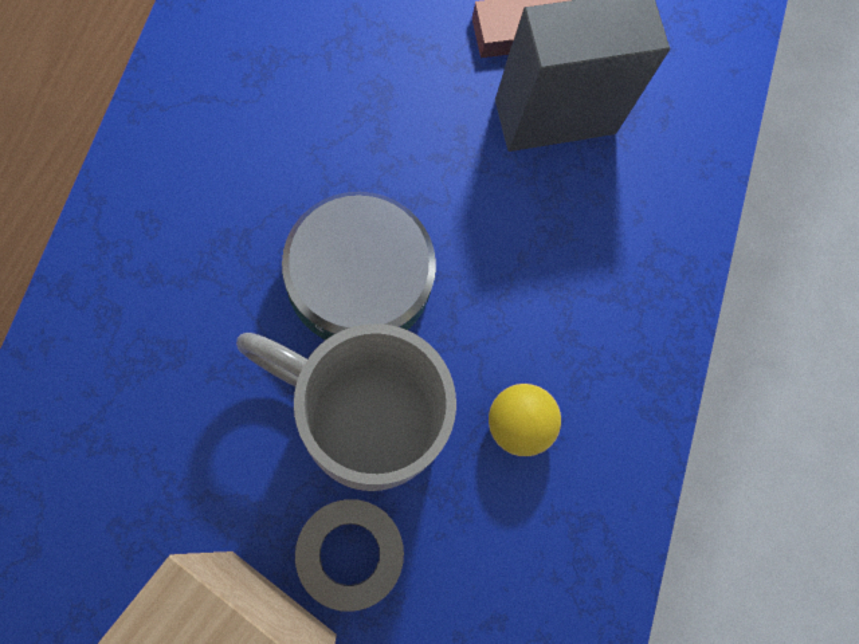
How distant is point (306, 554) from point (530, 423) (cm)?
roughly 13.6 cm
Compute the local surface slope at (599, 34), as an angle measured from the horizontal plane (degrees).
roughly 0 deg
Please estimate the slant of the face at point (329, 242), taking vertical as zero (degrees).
roughly 90 deg
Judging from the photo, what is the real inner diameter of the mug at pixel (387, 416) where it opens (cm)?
roughly 6.9 cm
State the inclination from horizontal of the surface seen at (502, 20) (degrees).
roughly 0 deg
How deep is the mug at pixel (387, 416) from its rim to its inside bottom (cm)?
roughly 6.9 cm
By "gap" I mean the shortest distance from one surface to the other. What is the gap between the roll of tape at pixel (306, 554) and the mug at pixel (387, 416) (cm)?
roughly 0.6 cm
